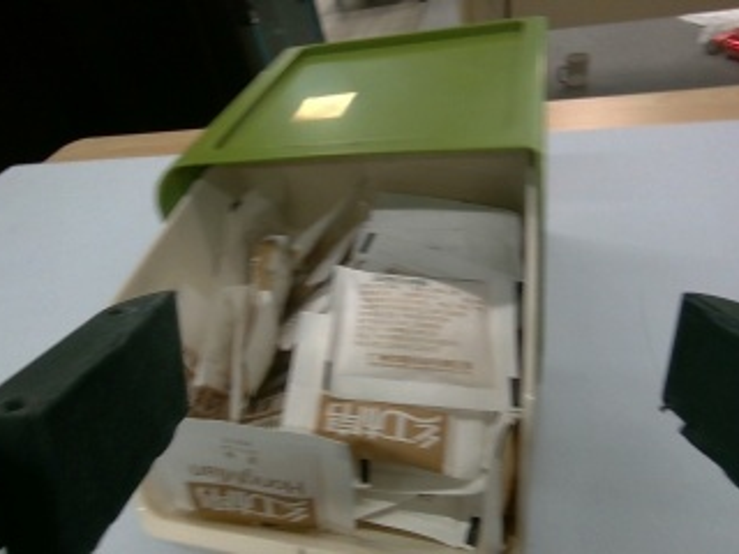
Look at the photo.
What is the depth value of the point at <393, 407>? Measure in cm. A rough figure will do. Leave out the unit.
16
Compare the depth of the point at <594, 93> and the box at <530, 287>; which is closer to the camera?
box at <530, 287>
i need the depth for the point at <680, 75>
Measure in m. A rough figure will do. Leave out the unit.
1.68
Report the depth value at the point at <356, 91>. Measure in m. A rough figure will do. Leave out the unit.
0.22
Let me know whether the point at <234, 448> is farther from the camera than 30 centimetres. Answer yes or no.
no
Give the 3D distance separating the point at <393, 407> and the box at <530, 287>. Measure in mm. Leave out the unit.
59
